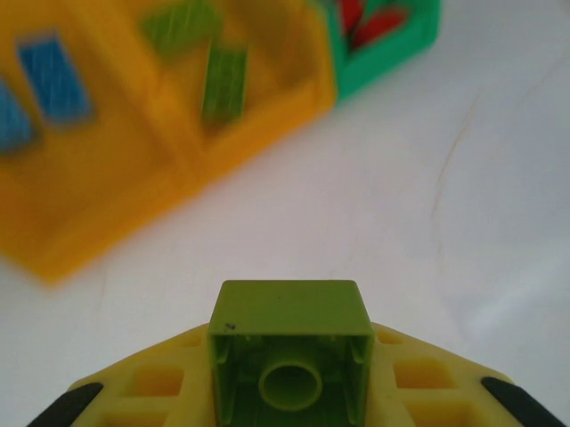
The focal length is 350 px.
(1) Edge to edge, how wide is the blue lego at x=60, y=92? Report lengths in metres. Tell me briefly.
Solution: Around 0.031 m, I'd say.
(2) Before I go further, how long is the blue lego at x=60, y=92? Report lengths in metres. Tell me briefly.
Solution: It comes to about 0.062 m.
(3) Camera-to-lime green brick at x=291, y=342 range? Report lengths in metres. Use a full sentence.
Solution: The camera is 0.073 m from the lime green brick at x=291, y=342.
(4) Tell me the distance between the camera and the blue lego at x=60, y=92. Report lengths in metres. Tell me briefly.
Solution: Somewhere near 0.246 m.
